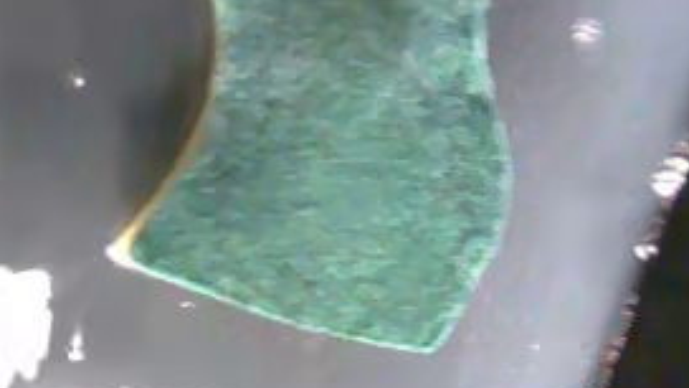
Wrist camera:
Query: The point at column 239, row 11 and the point at column 670, row 26: which one is nearer to the camera?
A: the point at column 670, row 26 B: the point at column 239, row 11
Result: B: the point at column 239, row 11
Query: How far back from the lens is the point at column 538, row 234?
A: 189 cm B: 42 cm C: 20 cm D: 89 cm
Result: C: 20 cm
Query: In this photo, does the green sponge at column 368, row 24 lie less than 19 cm from the point the shot was taken from?
A: Yes B: No
Result: A: Yes
Query: The point at column 383, row 214 is how far from the camera?
A: 7 cm B: 35 cm C: 77 cm D: 16 cm
Result: D: 16 cm
Query: camera to the point at column 51, row 24 distance pls
A: 29 cm B: 16 cm
Result: B: 16 cm
